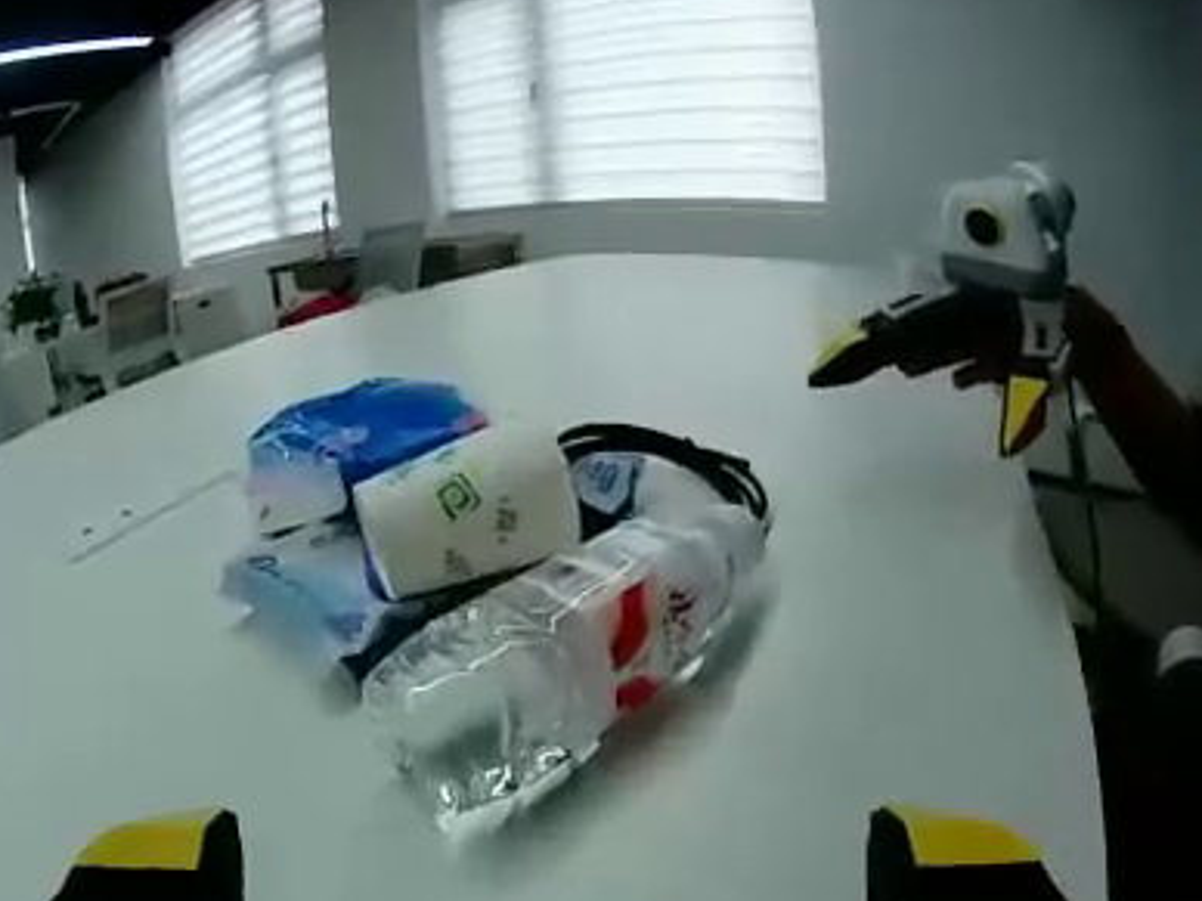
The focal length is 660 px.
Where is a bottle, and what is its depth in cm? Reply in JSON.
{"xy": [503, 692], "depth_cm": 18.9}
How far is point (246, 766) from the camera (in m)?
0.214
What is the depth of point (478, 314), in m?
1.027
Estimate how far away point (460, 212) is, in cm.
270.8
